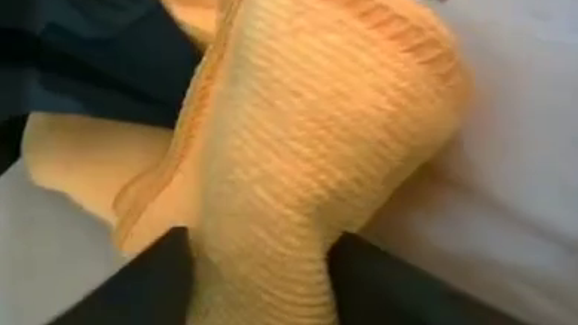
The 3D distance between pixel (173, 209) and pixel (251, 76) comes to 3.7 centimeters.
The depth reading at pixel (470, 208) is 10.8 centimeters.
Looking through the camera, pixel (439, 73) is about 9.2 centimeters away.
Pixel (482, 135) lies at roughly 10.9 centimeters from the camera.
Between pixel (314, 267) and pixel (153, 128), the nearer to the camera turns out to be pixel (314, 267).
